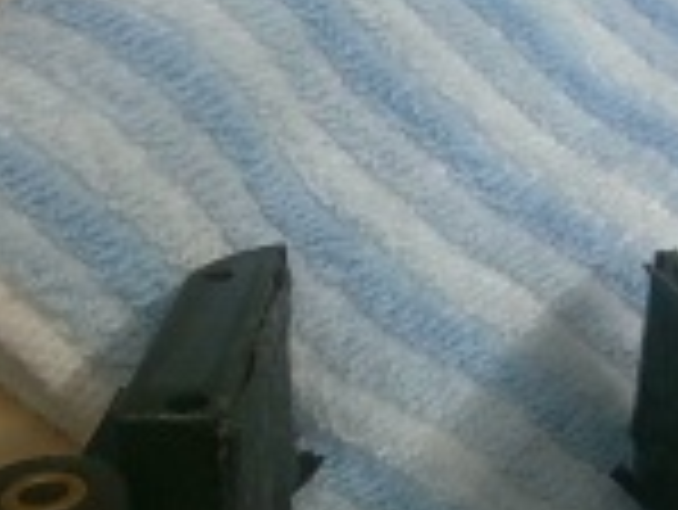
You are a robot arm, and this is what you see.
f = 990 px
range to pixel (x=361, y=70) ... 12.5cm.
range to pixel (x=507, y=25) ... 14.6cm.
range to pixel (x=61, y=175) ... 10.1cm.
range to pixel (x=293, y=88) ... 12.0cm.
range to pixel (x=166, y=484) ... 7.2cm.
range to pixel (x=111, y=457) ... 7.4cm.
